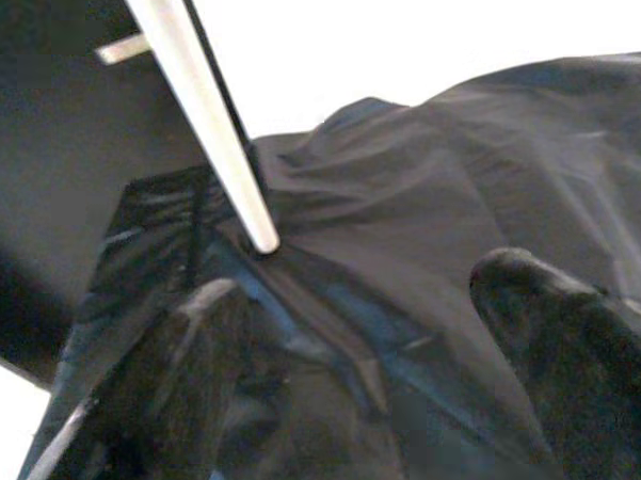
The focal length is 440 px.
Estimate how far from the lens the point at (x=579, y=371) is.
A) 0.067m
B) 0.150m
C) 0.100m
A)
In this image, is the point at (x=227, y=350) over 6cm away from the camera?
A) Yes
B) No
A)
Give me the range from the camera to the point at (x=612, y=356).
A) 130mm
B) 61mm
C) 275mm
B)
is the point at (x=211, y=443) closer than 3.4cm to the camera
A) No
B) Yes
A)
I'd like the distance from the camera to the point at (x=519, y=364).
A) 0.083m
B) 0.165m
A)
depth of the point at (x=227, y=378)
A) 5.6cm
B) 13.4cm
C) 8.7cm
C)
